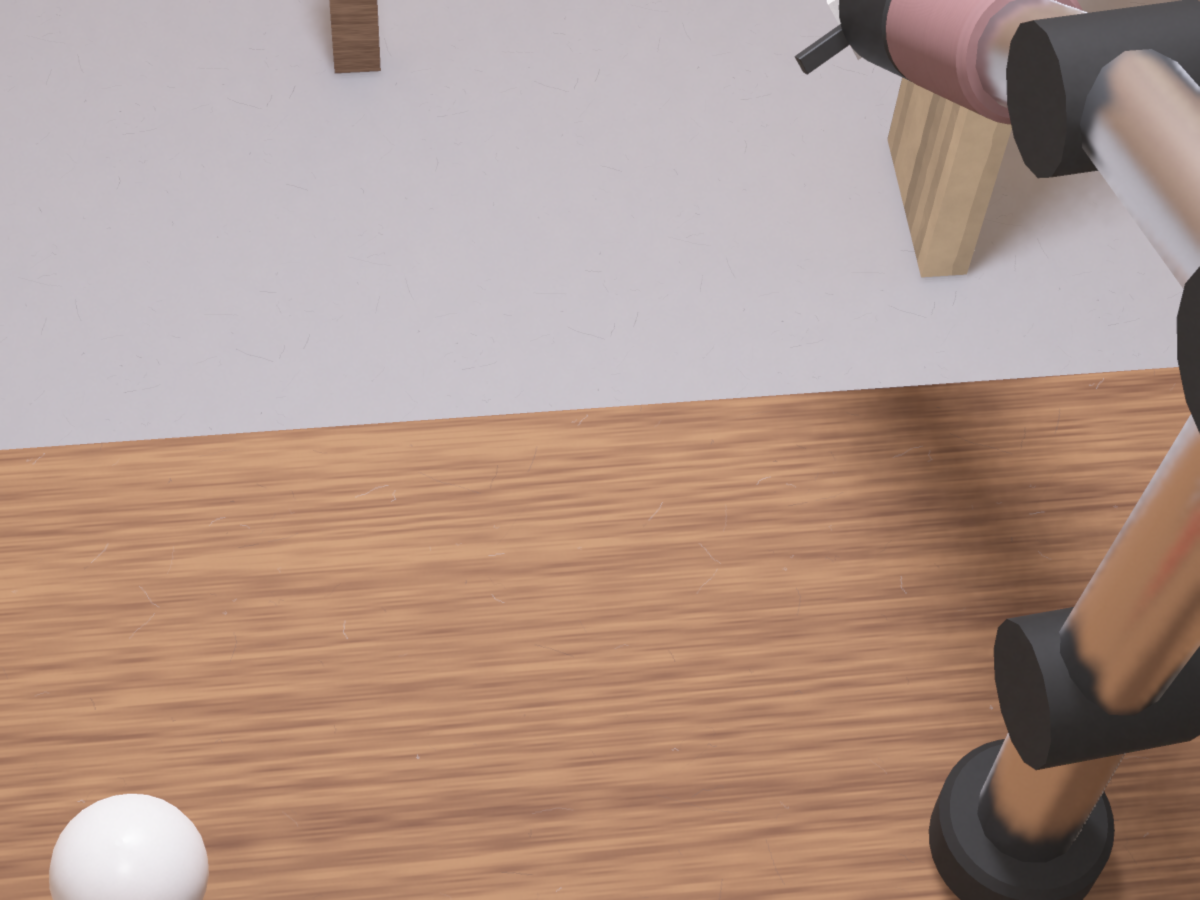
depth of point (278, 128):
2.4 m
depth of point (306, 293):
2.3 m
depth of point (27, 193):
2.3 m
